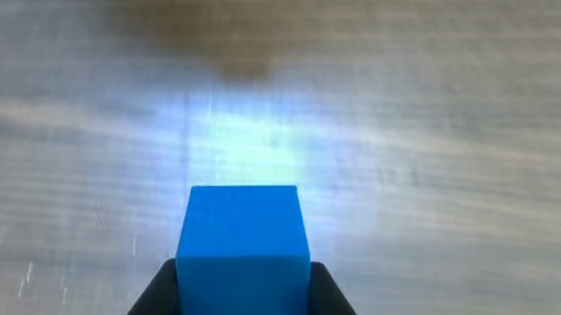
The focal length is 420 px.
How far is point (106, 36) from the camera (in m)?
0.156
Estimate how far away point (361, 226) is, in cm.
19.1
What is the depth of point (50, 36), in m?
0.155
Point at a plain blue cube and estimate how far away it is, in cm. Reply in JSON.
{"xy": [244, 266], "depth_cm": 8.2}
